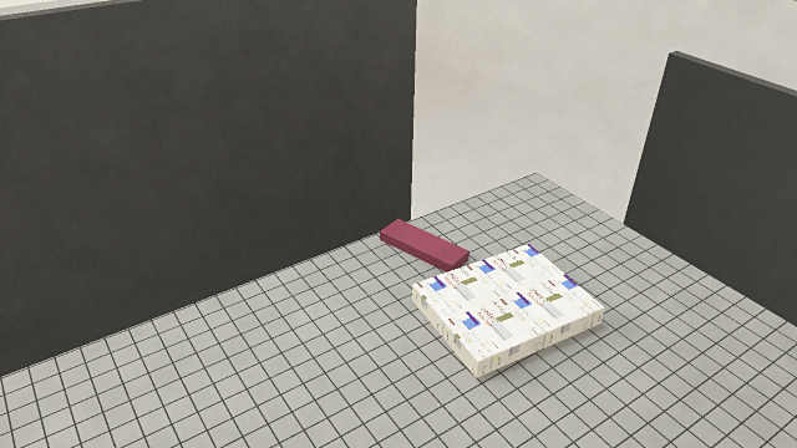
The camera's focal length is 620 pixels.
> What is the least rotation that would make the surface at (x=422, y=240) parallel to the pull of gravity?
~90 degrees
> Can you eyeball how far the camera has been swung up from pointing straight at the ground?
~55 degrees
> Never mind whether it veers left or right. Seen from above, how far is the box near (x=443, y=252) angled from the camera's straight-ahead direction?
~52 degrees
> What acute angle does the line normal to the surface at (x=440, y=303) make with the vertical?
~1 degree
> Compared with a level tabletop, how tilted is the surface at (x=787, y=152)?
~90 degrees
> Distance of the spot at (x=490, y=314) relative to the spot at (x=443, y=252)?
~12 cm
